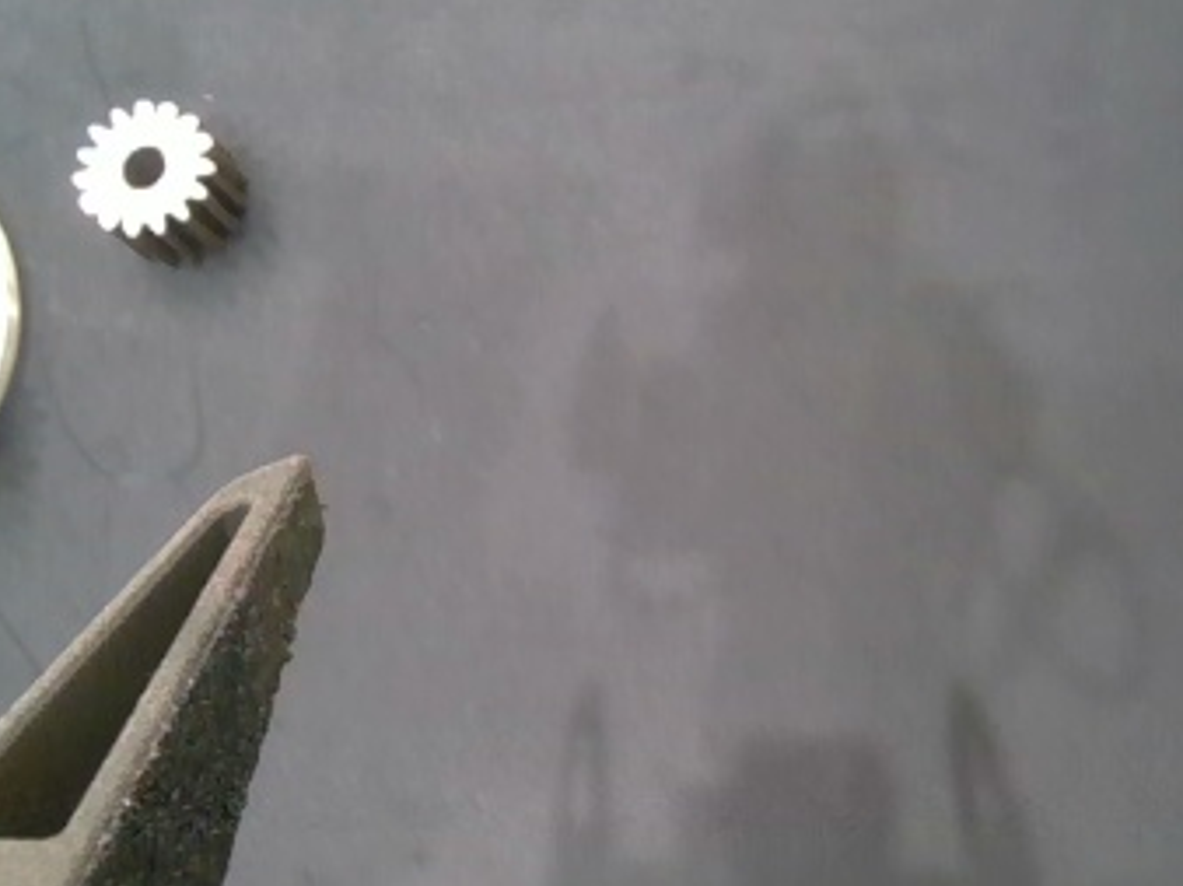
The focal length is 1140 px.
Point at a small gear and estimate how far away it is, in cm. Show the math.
Pixel: (159, 176)
Opposite edges: (110, 232), (209, 133)
Apparent size = √((209 - 110)² + (232 - 133)²) = 140 px
True size ≈ 4.1 cm
Depth = focal length × true size / apparent size = 1140 × 4.1 / 140 = 33.4 cm
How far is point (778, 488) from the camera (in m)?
0.33
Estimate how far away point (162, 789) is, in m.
0.09
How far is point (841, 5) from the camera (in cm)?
35.0
